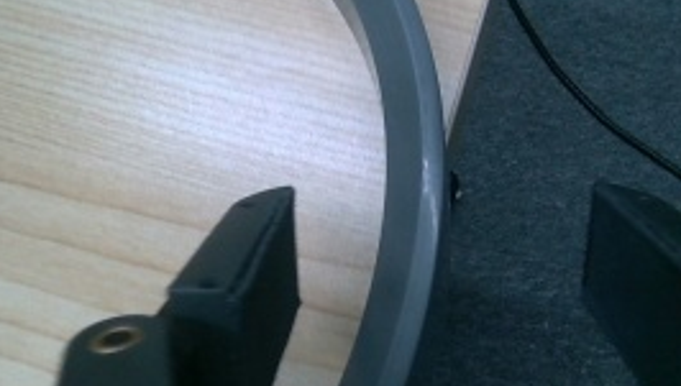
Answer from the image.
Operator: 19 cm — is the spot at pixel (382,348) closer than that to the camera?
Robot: Yes
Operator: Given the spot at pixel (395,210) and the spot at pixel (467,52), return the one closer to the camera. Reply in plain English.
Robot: Of the spot at pixel (395,210) and the spot at pixel (467,52), nearest the camera position is the spot at pixel (395,210).
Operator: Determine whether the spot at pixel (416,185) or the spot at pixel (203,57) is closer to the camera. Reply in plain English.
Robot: The spot at pixel (416,185) and the spot at pixel (203,57) differ in depth, and the closer of them is the spot at pixel (416,185).
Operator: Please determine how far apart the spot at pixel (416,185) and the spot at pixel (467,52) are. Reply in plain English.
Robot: The spot at pixel (416,185) and the spot at pixel (467,52) are 5 cm apart.
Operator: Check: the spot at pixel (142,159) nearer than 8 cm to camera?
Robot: No
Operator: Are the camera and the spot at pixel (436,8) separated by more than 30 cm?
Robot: No
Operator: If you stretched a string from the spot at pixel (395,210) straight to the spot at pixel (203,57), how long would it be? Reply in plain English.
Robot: Measured point to point, the spot at pixel (395,210) and the spot at pixel (203,57) are 8 cm apart.
